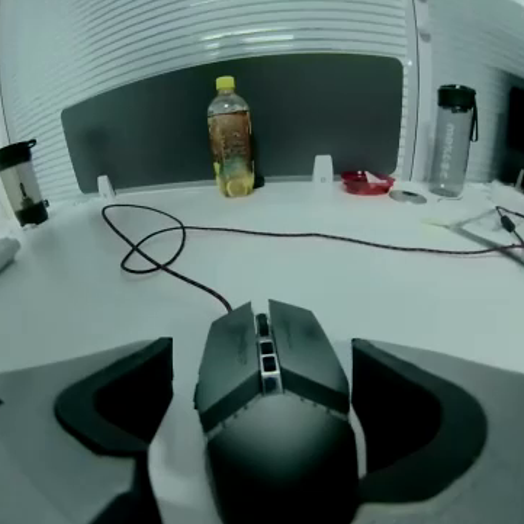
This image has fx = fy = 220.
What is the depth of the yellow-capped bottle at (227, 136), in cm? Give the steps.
Real span ~ 7.2 cm
Opposite edges: (210, 138), (252, 134)
Span in the image = sqrt((252 - 210)**2 + (138 - 134)**2) = 42 px
Distance = focal length * real span / span in the image = 220 * 7.2 / 42 = 37.7 cm
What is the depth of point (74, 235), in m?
0.309
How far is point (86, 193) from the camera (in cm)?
52.9
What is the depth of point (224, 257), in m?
0.224
